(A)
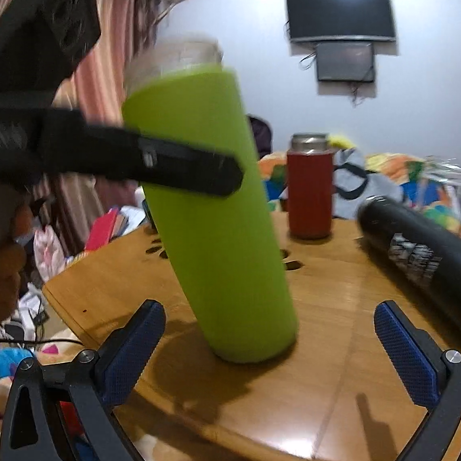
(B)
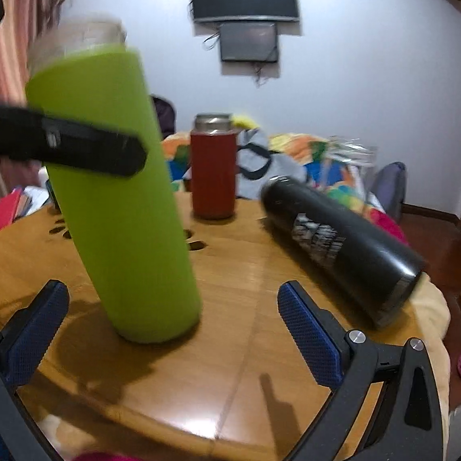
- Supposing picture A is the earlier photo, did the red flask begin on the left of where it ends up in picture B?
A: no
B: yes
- A
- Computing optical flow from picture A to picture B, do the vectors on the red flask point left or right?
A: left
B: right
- A
